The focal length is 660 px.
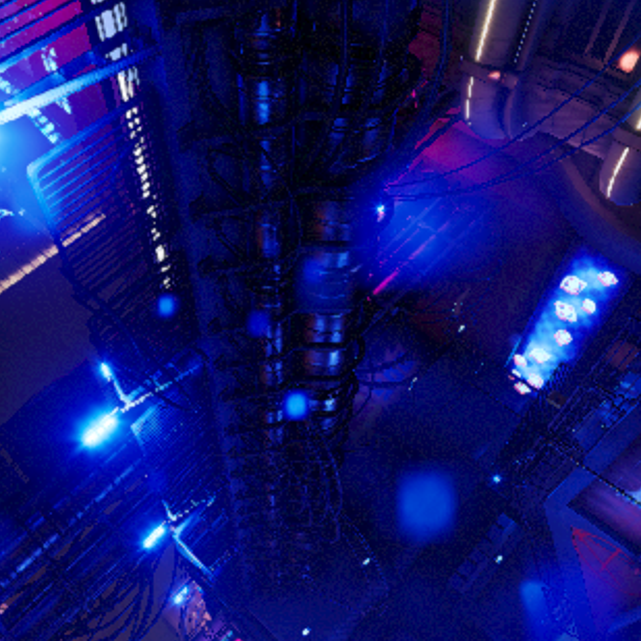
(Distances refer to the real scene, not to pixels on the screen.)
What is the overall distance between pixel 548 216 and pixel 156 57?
2766cm

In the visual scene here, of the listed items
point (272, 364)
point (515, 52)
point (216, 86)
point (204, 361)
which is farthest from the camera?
point (515, 52)

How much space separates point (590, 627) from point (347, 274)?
1932 centimetres

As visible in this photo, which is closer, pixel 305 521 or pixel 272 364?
pixel 272 364

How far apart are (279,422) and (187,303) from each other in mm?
6031

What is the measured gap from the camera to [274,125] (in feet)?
33.1

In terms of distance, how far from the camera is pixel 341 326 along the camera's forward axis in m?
15.4

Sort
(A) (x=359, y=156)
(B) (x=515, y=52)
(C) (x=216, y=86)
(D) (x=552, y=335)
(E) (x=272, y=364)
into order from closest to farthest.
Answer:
1. (C) (x=216, y=86)
2. (A) (x=359, y=156)
3. (E) (x=272, y=364)
4. (B) (x=515, y=52)
5. (D) (x=552, y=335)

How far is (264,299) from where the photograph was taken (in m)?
13.8

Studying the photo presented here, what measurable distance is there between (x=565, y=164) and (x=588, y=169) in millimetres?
1160

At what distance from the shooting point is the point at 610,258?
30493mm

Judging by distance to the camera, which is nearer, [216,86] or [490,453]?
[216,86]

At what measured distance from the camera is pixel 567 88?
66.0 feet

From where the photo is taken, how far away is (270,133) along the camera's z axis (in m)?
10.1

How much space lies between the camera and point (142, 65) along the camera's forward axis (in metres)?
9.19

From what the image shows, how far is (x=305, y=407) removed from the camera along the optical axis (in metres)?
18.2

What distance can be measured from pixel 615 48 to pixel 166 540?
835 inches

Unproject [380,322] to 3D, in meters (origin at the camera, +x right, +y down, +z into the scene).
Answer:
(2.50, 0.16, 31.02)

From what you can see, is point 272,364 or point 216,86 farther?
point 272,364

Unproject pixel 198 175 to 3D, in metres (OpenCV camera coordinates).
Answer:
(-2.06, -2.36, 10.78)

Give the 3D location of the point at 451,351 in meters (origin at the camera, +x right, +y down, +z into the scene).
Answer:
(7.64, 2.00, 42.28)

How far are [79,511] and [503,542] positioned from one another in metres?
22.7

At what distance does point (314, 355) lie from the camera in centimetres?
1629
